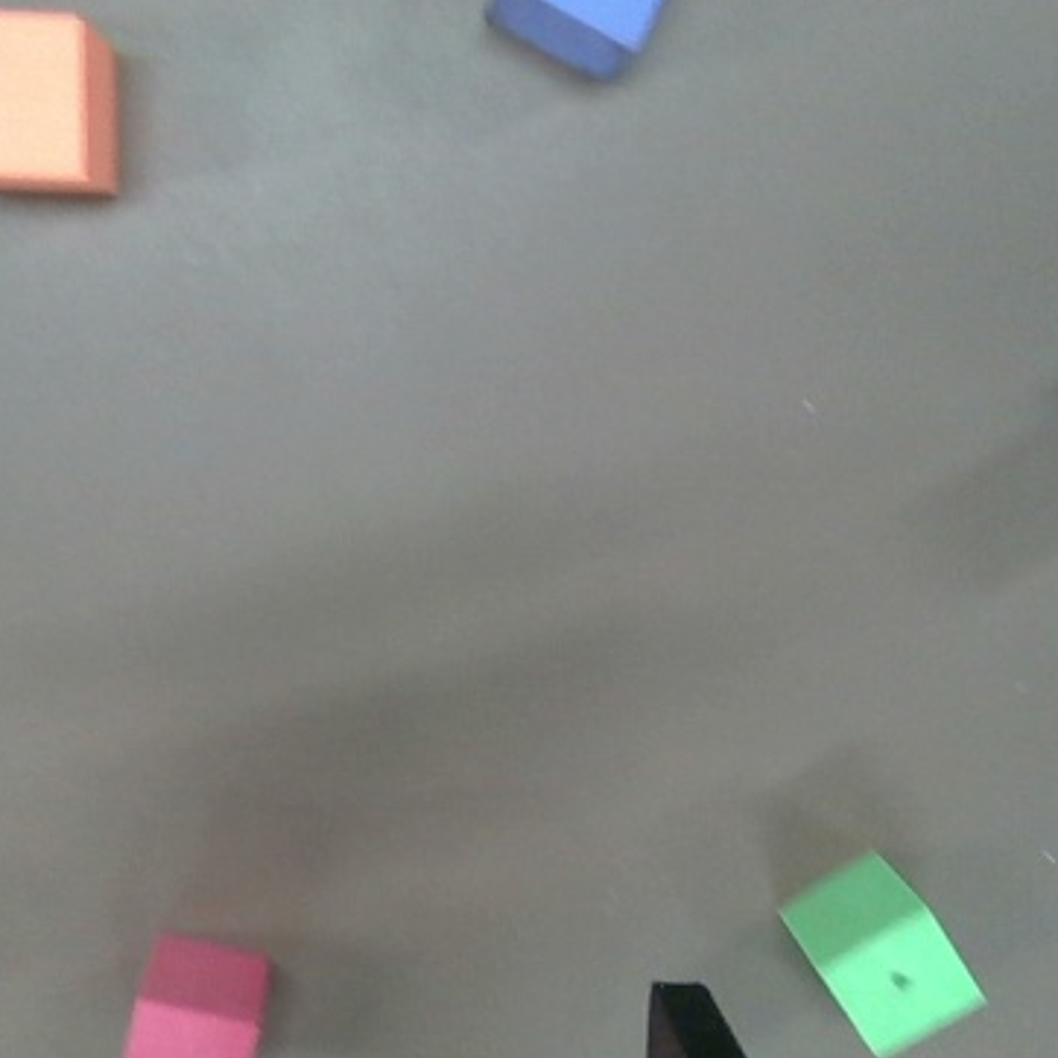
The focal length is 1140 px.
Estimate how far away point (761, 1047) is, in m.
0.615
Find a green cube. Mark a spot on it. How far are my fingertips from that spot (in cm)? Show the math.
Where the fingertips would meet: at (317, 1007), depth ≈ 16.4 cm
Green cube: at (869, 933), depth ≈ 54.4 cm
Ahead = object depth - fingertip depth = 54.4 - 16.4 = 38.0 cm
Right of the fingertips ≈ 24.2 cm
Down from the fingertips ≈ 10.9 cm
Straight-line distance = sqrt(ahead^2 + right^2 + down^2) = sqrt(38.0^2 + 24.2^2 + 10.9^2) = 46.4 cm
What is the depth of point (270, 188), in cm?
50.2
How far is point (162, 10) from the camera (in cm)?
48.4
